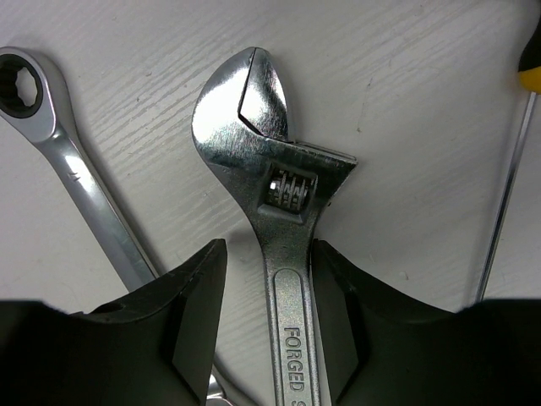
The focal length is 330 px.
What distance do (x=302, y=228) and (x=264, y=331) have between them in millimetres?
63

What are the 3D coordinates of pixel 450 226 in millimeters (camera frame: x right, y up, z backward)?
(76, -10, -137)

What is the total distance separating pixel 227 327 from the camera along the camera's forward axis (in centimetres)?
16.8

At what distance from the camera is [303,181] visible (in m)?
0.129

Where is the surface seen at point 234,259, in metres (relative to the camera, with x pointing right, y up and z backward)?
(-0.015, -0.027, -0.156)

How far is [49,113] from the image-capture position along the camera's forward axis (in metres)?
0.141

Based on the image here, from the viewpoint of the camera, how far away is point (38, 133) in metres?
0.145

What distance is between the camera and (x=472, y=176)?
0.429ft

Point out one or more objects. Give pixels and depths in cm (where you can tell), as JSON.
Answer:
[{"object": "adjustable spanner", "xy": [272, 182], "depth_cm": 13.1}, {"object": "ring wrench", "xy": [88, 199]}, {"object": "table", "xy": [423, 76], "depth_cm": 12.4}]

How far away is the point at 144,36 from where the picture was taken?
0.135 meters

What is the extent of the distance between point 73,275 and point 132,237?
0.046 metres

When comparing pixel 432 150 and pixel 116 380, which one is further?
pixel 432 150

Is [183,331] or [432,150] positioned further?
[432,150]

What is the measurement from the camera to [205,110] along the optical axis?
0.418 ft

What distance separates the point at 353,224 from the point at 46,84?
0.143 meters

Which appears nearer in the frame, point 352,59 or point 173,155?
point 352,59

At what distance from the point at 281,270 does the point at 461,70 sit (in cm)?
10.5

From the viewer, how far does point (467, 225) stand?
13.6 centimetres
